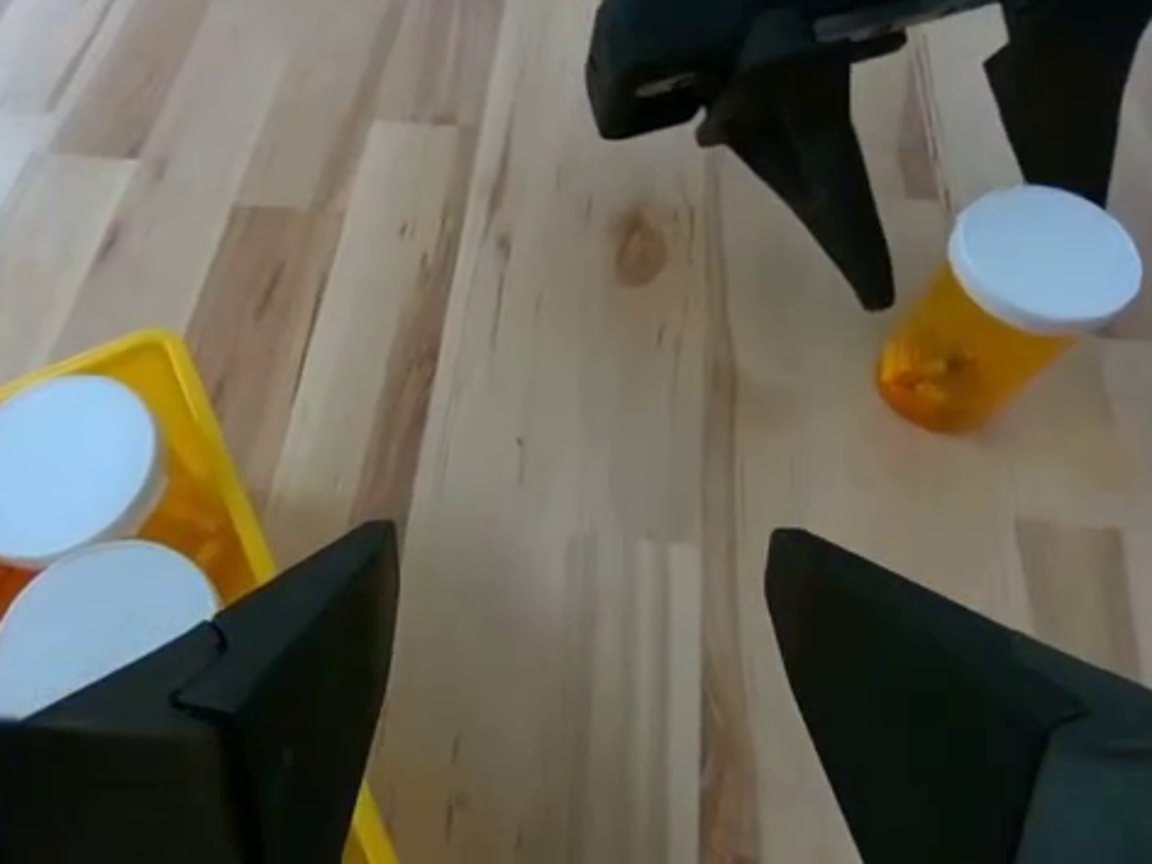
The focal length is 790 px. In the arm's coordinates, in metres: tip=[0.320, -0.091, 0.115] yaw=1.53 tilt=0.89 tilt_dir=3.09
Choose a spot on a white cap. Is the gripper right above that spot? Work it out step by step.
White cap: pixel (1045, 257)
Going straight down, the gripper lands at: (560, 737)
Gap right in the image ≈ 0.126 m
Gap up in the image ≈ 0.103 m
Image right, in the arm's axes = (cos(yaw), sin(yaw)) = (cos(1.53), sin(1.53)) = (0.041, 0.999)
Image up, in the arm's axes = (-sin(yaw), cos(yaw)) = (-0.999, 0.041)
Move = gap right × image right + gap up × image up = 0.126 × (0.041, 0.999) + 0.103 × (-0.999, 0.041) = (-0.098, 0.130) m
Target = tip + move = (0.320, -0.091) + (-0.098, 0.130) = (0.222, 0.039) m
Length of the move = √((-0.098)² + 0.130²) = 0.163 m
Lined up (within 0.02 m)? 0.163 ≥ 0.02, so no
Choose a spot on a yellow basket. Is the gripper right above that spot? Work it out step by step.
Yellow basket: pixel (145, 360)
Going straight down, the gripper lands at: (560, 737)
Gap right in the image ≈ -0.106 m
Gap up in the image ≈ 0.082 m
Image right, in the arm's axes = (cos(yaw), sin(yaw)) = (cos(1.53), sin(1.53)) = (0.041, 0.999)
Image up, in the arm's axes = (-sin(yaw), cos(yaw)) = (-0.999, 0.041)
Move = gap right × image right + gap up × image up = -0.106 × (0.041, 0.999) + 0.082 × (-0.999, 0.041) = (-0.086, -0.103) m
Target = tip + move = (0.320, -0.091) + (-0.086, -0.103) = (0.234, -0.194) m
Length of the move = √((-0.086)² + (-0.103)²) = 0.134 m
Lined up (within 0.02 m)? 0.134 ≥ 0.02, so no
